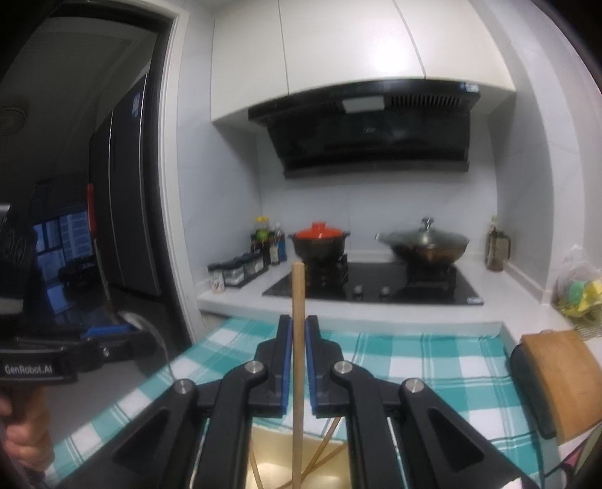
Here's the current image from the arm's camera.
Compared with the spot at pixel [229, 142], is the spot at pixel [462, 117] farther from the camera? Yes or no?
No
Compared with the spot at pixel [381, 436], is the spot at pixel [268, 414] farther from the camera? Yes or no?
Yes
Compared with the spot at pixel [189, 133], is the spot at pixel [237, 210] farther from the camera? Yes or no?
Yes
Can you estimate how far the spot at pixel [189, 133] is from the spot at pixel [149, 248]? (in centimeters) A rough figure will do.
approx 49 centimetres
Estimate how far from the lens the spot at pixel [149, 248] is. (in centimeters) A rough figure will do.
About 81 centimetres from the camera.
